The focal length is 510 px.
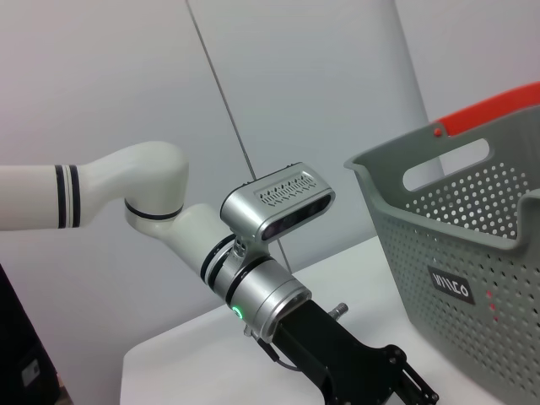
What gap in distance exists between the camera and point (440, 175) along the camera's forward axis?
868mm

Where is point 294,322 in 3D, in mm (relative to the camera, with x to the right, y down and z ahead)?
(16, 97, 420)

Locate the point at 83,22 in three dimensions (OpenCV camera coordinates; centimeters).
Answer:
(-25.6, -24.2, 68.7)

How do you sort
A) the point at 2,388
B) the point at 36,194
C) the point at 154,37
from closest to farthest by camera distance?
the point at 36,194, the point at 154,37, the point at 2,388

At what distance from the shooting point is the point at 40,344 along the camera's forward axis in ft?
2.959

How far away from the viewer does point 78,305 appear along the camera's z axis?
75.1 cm

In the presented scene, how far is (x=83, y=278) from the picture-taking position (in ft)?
2.450

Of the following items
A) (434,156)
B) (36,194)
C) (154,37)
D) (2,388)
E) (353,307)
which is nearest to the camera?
(36,194)

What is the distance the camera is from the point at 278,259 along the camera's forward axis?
81.1 cm

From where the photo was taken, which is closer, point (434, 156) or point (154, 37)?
point (434, 156)

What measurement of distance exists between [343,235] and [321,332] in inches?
16.97

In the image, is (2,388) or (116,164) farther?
(2,388)

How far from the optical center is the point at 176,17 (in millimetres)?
713

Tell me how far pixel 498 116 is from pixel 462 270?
266 mm

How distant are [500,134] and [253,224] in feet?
1.030

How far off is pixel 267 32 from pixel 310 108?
12.8cm

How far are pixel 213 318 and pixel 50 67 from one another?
412mm

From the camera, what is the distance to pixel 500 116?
0.557 m

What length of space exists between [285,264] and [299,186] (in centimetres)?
39.1

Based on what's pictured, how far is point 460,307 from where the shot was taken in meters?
0.390

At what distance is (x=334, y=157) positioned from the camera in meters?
0.809

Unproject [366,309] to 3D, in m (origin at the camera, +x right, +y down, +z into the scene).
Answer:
(0.109, 0.125, 0.608)

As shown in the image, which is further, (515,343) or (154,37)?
(154,37)
